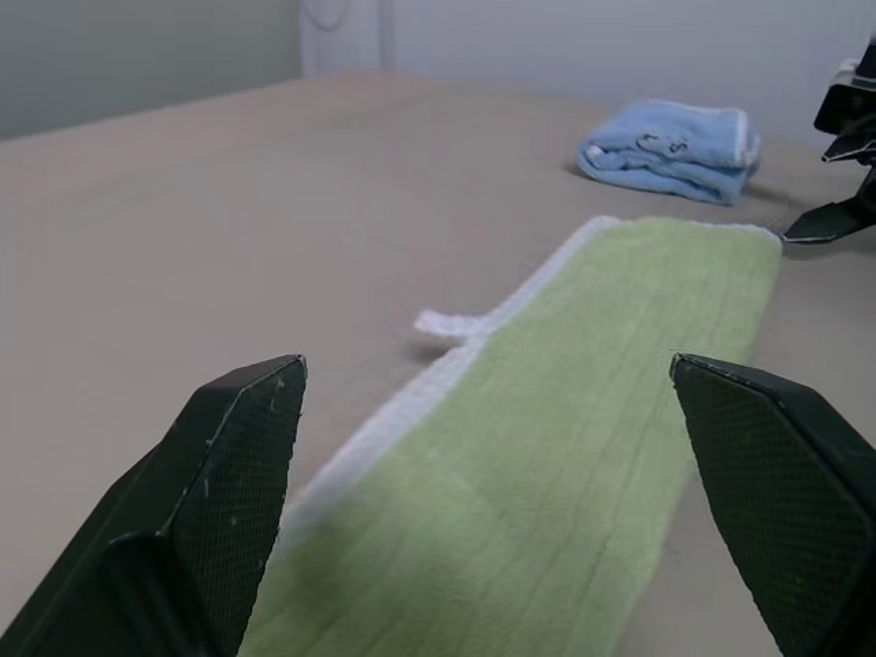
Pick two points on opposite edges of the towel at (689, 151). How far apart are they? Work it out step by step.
True size ≈ 15.1 cm
Edge pixels: (585, 140), (758, 159)
Size in pixels = √((758 − 585)² + (159 − 140)²) = 174 px
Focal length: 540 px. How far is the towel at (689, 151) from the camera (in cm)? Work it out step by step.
Depth = focal length × true size / size in pixels = 540 × 15.1 / 174 = 46.9 cm
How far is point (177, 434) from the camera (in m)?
0.07
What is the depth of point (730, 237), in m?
0.40
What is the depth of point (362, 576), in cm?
16.5
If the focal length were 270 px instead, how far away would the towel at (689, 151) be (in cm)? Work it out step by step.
Depth = focal length × true size / size in pixels = 270 × 15.1 / 174 = 23.4 cm
